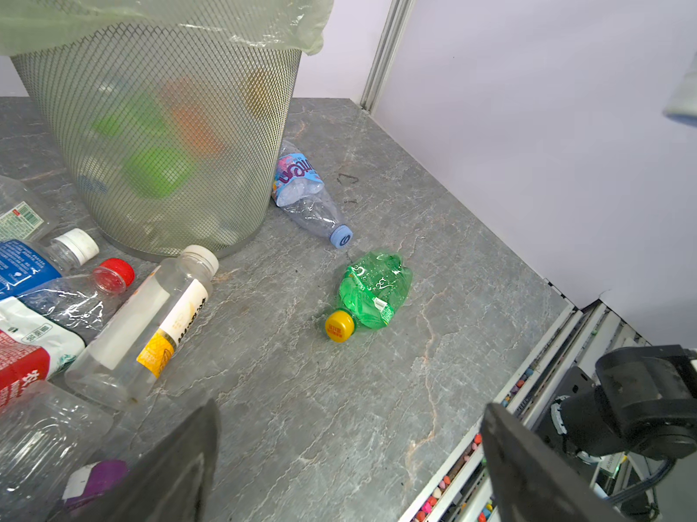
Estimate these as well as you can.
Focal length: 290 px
Which is the closer of the two, the spot at (451,274) or the spot at (373,448)?
The spot at (373,448).
Which is the closer of the two, the spot at (645,43) or the spot at (679,411)?
The spot at (679,411).
Which is the closer of the two, the spot at (301,95) or the spot at (563,484)?
The spot at (563,484).
